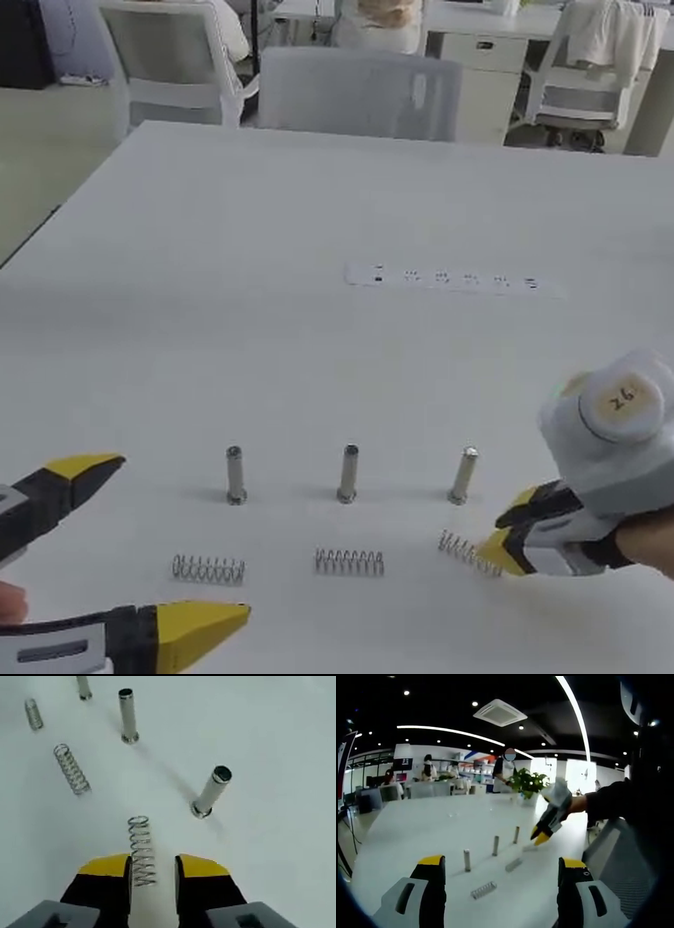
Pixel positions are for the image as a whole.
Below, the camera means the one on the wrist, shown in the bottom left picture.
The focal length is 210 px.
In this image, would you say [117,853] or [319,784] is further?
[319,784]

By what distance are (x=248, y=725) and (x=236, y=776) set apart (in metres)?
0.07

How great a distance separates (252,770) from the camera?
18.9 centimetres

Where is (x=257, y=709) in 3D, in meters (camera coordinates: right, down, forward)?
(0.117, -0.112, 0.229)

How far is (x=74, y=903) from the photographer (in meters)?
0.07

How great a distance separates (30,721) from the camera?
7.68 inches

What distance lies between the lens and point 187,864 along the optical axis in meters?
0.10

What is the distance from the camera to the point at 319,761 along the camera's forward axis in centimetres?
20.3

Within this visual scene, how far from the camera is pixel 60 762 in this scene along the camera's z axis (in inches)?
6.95

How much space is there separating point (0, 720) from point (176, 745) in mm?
234

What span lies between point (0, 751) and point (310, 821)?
338mm

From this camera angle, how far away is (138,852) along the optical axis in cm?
15.1

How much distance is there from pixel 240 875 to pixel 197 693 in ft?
0.68

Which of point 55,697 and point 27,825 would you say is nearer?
point 27,825

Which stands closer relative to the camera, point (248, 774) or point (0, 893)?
point (0, 893)

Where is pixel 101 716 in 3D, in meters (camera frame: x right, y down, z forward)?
(-0.071, -0.093, 0.204)

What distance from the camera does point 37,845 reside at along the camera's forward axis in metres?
0.14
